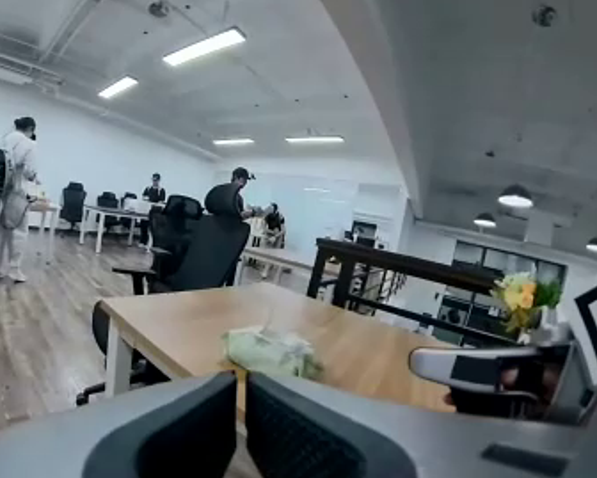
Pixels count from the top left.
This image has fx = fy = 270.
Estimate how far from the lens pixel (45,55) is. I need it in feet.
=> Somewhere near 9.0 ft.
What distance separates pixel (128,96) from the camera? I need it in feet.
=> Its depth is about 14.9 ft.
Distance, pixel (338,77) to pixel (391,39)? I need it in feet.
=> Best guess: 9.7 ft.
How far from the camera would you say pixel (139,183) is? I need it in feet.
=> Its depth is about 17.1 ft.
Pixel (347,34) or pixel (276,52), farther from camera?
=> Pixel (276,52) is deeper.
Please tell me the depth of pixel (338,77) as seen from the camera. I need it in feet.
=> 13.7 ft from the camera.
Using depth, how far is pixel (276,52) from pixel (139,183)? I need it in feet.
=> Around 13.0 ft.
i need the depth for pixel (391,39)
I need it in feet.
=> Depth: 5.1 ft.
